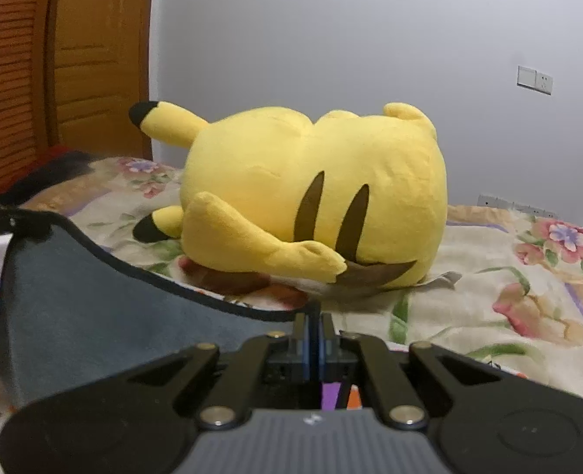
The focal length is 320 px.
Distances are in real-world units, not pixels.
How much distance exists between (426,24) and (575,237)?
42.04 inches

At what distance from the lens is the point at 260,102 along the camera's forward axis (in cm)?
149.7

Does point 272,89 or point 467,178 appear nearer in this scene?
point 467,178

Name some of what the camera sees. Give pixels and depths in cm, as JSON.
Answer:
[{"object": "plush", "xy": [313, 204], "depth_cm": 38.7}, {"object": "bed", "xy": [508, 329], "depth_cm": 33.5}]

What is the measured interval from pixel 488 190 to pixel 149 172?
134.9cm

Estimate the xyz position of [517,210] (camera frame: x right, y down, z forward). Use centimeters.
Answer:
(104.1, -13.0, 122.1)

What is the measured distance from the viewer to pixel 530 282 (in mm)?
418

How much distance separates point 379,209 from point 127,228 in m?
0.48

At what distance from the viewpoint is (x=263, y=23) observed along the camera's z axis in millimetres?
1312

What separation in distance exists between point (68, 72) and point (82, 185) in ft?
3.09

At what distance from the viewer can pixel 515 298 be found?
389 millimetres

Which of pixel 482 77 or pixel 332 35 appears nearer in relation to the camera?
pixel 482 77

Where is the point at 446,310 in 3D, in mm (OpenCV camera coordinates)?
(201, 96, 379)

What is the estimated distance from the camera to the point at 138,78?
1.54 m

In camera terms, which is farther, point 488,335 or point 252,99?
point 252,99

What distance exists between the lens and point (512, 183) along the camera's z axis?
3.901ft

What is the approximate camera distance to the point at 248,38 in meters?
1.37

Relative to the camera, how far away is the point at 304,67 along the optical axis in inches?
53.00
